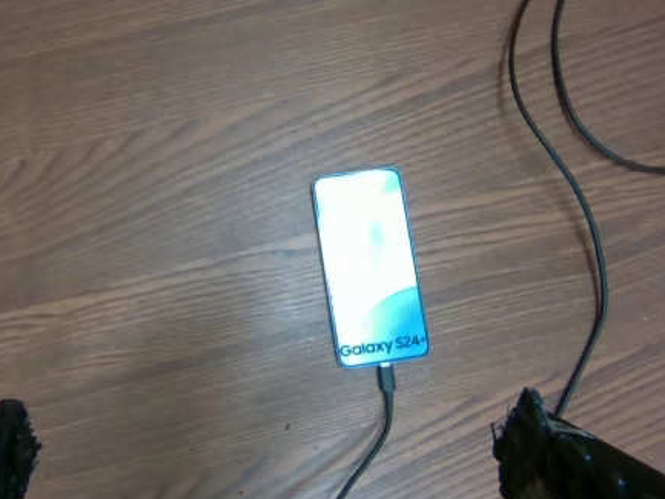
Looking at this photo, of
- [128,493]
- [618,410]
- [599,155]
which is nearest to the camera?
[128,493]

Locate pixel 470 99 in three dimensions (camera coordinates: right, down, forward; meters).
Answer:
(0.121, -0.133, 0.458)

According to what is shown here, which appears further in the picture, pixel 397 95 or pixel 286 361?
pixel 397 95

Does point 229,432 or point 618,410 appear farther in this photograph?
point 618,410

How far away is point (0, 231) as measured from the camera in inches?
14.77

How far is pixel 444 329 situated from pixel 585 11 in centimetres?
32.6

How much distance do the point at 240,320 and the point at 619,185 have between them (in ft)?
1.161

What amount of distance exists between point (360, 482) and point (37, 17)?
0.474 meters

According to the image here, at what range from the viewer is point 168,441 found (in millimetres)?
376

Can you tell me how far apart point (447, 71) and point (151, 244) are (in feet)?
0.985

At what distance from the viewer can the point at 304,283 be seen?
0.411 m

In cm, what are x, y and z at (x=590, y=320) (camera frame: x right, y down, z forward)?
(21.7, 6.0, 44.8)

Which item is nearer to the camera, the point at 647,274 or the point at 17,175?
the point at 17,175

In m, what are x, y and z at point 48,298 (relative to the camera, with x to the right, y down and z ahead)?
(-0.227, 0.039, 0.375)

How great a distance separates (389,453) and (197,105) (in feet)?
1.077

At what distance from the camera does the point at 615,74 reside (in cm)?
48.5

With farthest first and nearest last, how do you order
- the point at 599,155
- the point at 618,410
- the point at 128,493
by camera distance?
the point at 599,155 > the point at 618,410 > the point at 128,493

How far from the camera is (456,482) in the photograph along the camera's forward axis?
0.410 m

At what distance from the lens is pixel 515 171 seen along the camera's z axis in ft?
1.494

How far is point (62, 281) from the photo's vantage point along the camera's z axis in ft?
1.240

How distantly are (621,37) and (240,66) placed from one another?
1.159ft

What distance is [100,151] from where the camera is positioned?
0.397 meters

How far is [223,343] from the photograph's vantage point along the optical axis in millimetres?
393
